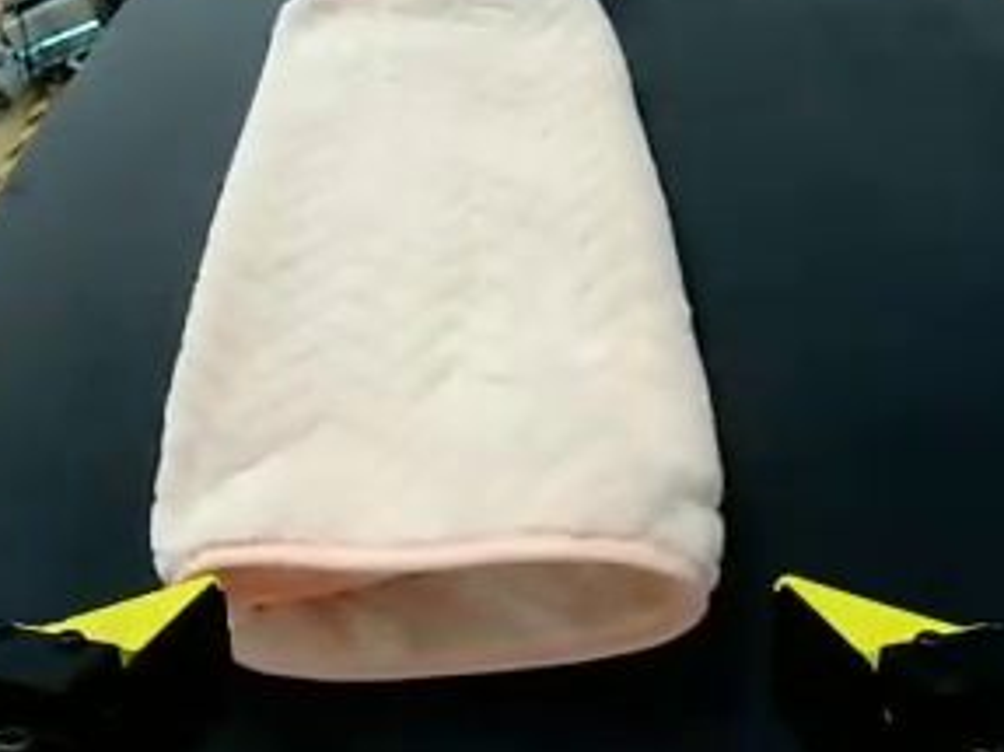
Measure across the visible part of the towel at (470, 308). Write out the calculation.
Actual size ≈ 16.7 cm
Edge pixels: (180, 354), (681, 275)
Size in the image = √((681 - 180)² + (354 - 275)²) = 507 px
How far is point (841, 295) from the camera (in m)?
0.246
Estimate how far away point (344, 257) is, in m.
0.255
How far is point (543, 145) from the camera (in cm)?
27.9
